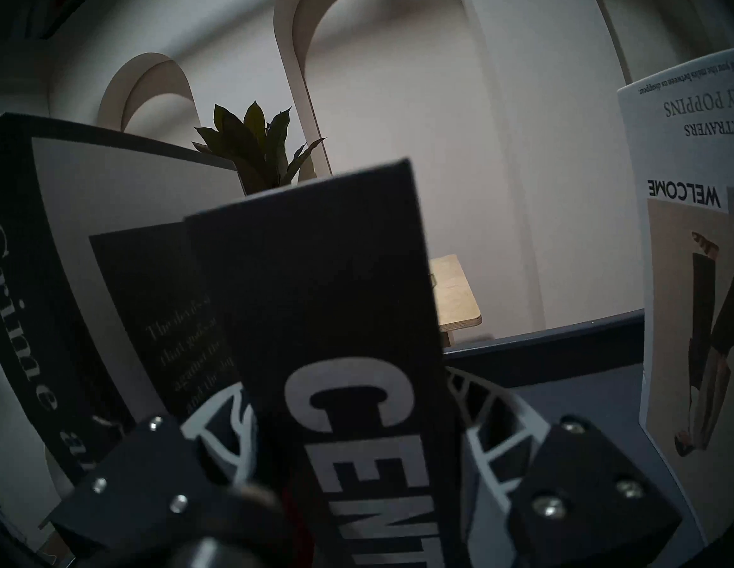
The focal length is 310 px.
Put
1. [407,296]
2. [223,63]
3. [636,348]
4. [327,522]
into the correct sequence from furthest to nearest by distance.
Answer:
1. [223,63]
2. [636,348]
3. [327,522]
4. [407,296]

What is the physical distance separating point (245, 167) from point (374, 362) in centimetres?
118.3

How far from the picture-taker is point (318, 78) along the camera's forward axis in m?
1.35

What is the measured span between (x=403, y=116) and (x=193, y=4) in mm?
1162

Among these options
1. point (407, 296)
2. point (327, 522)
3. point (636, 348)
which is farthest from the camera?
point (636, 348)

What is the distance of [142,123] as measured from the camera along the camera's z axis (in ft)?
5.27

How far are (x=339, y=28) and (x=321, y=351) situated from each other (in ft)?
5.49

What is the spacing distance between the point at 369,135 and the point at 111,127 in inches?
63.16

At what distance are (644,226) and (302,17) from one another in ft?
5.63

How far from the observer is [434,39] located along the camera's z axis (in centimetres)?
118.2

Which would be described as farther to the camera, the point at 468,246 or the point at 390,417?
the point at 468,246

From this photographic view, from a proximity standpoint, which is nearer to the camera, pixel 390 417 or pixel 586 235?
pixel 390 417

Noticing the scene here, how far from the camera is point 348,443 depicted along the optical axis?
80 millimetres

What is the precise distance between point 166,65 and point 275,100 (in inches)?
34.88

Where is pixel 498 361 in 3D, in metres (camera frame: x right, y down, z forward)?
(0.127, 0.075, 0.290)

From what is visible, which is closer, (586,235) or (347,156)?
(586,235)

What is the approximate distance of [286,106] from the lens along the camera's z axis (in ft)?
4.06

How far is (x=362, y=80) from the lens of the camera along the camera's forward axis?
1.31 meters

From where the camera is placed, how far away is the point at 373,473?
0.08 metres

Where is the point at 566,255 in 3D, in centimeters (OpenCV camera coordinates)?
(80.2, -11.6, 116.4)

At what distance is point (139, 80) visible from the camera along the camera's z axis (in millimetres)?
1522

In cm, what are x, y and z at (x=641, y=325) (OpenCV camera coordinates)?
(25.5, 3.9, 24.8)

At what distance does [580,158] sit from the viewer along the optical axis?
3.448ft
